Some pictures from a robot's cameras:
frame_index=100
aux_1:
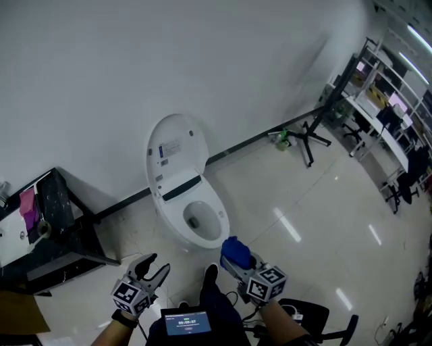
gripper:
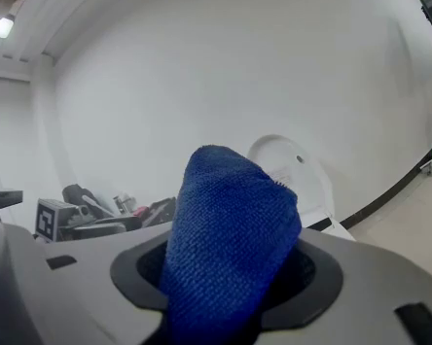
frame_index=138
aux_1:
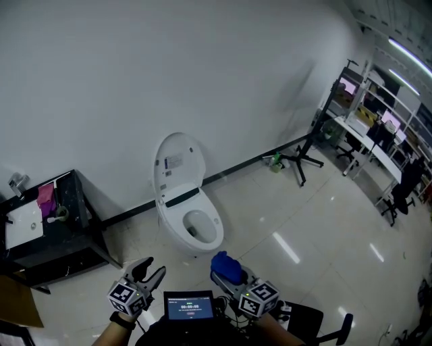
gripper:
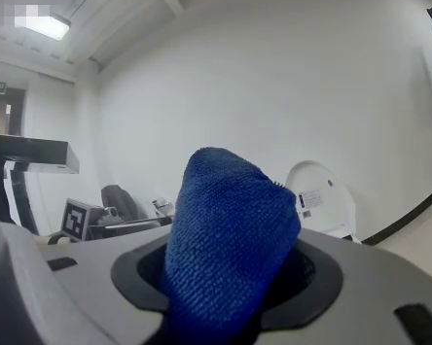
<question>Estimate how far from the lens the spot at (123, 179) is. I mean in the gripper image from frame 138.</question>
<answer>128.1 centimeters</answer>
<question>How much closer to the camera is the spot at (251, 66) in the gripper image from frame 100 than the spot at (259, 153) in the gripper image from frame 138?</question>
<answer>21.6 centimeters</answer>
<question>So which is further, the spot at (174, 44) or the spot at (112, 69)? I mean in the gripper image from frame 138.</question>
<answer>the spot at (112, 69)</answer>
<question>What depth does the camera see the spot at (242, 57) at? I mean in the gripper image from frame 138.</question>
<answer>84.1 centimeters</answer>
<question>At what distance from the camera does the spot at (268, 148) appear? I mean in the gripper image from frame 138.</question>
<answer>88.5 centimeters</answer>
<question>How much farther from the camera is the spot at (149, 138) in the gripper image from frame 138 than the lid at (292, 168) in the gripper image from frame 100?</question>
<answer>45.6 centimeters</answer>
